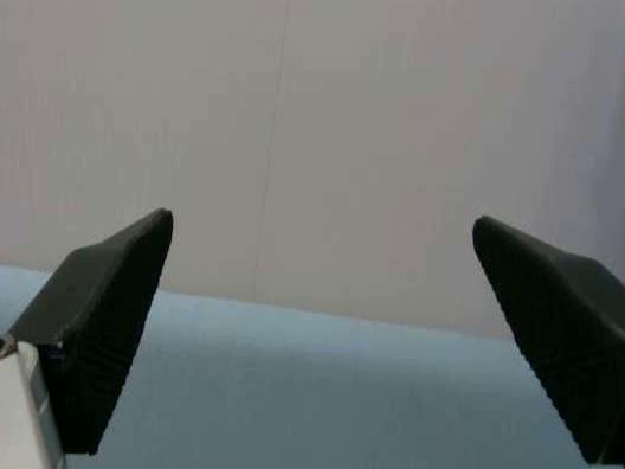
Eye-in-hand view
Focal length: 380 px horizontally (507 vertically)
The actual distance between the point at 226,78 and the point at 436,392 is close to 484 millimetres.
In the real scene, the point at 289,105 and the point at 519,381 are separated by 483 millimetres, point to point.
Looking through the camera, the point at 519,381 is about 597 millimetres away.
Measured from the camera, the point at 226,78 is 620 millimetres away.
Going straight from the point at 490,90 to the point at 279,179 covers 424 millimetres.
The range from the camera to the point at 490,90 is 740 millimetres.
